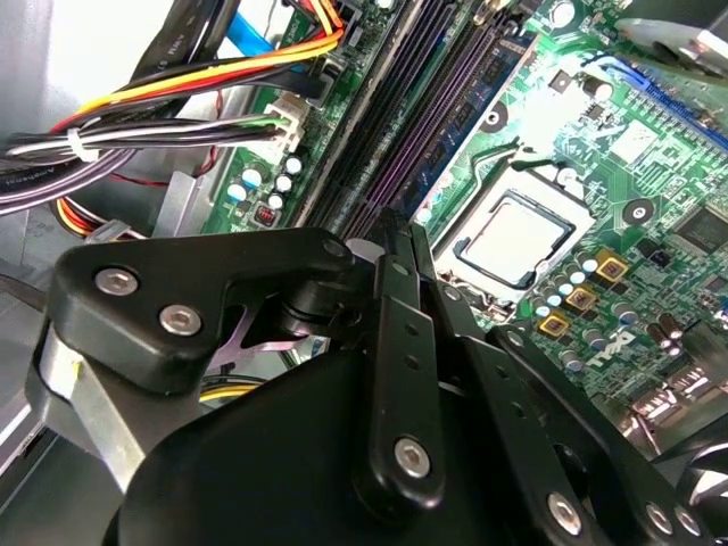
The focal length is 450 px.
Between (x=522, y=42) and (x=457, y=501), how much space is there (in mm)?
145

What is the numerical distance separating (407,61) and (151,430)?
0.450 feet

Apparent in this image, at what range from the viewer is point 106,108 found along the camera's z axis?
0.12 metres

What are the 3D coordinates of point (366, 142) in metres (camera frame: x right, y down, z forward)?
(0.002, -0.048, 0.172)

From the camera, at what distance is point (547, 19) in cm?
15.0

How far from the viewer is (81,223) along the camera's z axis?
177 mm

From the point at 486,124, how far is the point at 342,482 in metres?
0.14

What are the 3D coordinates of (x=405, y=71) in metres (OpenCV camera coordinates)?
(0.015, -0.069, 0.156)

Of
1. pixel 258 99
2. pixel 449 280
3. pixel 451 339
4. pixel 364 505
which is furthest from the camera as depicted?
pixel 449 280

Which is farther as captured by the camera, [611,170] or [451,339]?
[611,170]

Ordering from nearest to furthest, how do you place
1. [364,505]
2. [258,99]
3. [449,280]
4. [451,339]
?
[364,505]
[451,339]
[258,99]
[449,280]

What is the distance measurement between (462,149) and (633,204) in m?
0.08

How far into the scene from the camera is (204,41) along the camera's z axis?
0.384ft

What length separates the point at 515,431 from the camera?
0.08m

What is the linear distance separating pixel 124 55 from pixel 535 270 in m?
0.20

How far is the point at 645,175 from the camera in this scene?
176 millimetres

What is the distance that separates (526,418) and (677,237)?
0.499ft

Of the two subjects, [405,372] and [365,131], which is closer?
[405,372]

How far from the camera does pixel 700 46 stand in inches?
3.81

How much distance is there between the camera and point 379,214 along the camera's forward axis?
18.4 cm

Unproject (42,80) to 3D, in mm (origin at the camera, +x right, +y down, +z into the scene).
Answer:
(-137, -81, 190)

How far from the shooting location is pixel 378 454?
0.209 feet

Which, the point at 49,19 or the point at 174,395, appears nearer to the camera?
the point at 174,395
